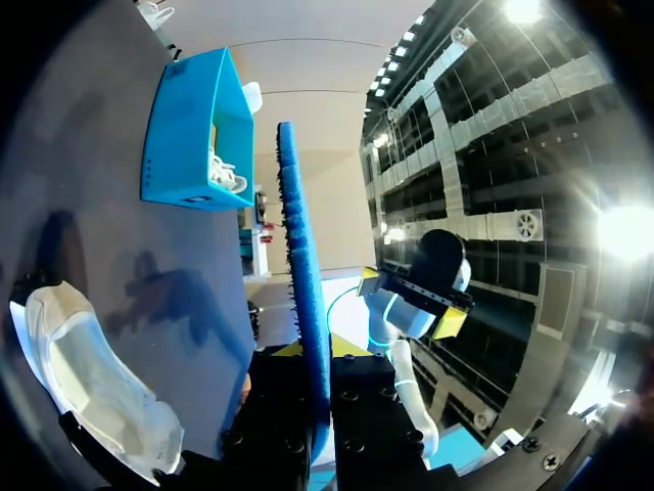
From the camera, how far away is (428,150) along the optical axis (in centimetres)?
441.7

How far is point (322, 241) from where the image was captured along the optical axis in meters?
2.437

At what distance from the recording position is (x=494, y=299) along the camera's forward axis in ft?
10.476

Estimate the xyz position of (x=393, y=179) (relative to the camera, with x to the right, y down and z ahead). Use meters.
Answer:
(2.067, -2.120, 5.992)

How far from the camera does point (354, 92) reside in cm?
192.9

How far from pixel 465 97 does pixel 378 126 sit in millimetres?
3576

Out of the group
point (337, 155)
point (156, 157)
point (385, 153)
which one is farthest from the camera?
point (385, 153)

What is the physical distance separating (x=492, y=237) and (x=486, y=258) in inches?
17.76

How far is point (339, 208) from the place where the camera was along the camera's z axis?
98.90 inches

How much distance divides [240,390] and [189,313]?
433 mm

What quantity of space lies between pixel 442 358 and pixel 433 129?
222.64 inches

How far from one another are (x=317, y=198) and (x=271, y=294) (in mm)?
1191

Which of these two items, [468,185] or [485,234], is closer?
[485,234]

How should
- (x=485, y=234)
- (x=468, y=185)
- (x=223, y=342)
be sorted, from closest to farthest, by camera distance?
(x=223, y=342) → (x=485, y=234) → (x=468, y=185)

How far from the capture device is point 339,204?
251.7cm

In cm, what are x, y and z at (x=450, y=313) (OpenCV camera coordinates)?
(11.4, 5.7, 16.7)

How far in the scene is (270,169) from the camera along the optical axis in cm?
240.5

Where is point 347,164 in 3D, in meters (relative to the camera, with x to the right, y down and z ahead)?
(0.296, -1.097, 2.590)

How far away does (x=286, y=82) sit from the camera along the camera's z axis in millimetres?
1692

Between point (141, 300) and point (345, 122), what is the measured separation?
2665mm

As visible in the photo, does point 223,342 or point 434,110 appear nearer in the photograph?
point 223,342

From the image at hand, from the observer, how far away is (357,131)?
7.909ft
